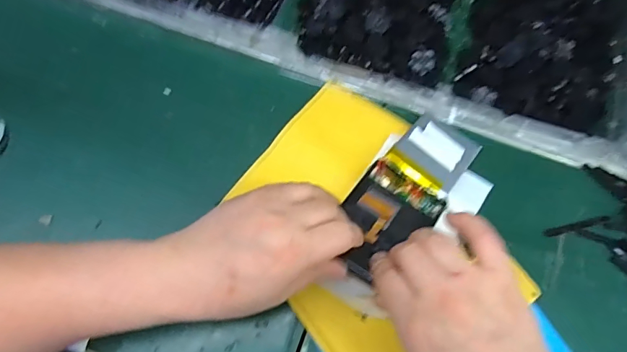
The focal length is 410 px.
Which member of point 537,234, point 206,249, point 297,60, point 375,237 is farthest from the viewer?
point 297,60

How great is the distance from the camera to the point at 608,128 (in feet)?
1.303

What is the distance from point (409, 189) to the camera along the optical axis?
35.2cm

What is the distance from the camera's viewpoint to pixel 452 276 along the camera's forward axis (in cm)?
24.9

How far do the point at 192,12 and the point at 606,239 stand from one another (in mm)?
444

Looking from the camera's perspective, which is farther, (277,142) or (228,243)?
(277,142)

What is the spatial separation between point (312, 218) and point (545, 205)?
238mm

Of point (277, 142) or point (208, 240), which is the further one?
point (277, 142)

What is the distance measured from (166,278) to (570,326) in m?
0.312

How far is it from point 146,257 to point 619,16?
1.736 ft

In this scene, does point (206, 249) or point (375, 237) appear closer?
point (206, 249)

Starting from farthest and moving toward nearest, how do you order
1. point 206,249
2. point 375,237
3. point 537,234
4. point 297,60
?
point 297,60
point 537,234
point 375,237
point 206,249

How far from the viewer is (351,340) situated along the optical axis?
33.2 cm

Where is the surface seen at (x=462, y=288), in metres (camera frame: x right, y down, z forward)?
(0.088, 0.066, 0.243)

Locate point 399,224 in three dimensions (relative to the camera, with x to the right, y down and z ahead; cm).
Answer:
(7.1, 4.0, 34.1)

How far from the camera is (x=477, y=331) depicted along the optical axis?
0.233 metres

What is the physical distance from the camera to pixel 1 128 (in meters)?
0.372

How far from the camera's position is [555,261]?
35.4 cm

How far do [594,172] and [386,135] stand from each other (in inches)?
7.91

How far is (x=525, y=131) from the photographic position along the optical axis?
0.388m

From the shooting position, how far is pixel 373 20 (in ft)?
1.251

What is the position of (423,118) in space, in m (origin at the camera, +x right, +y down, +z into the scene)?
(0.103, -0.054, 0.386)

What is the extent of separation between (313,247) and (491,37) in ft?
1.014
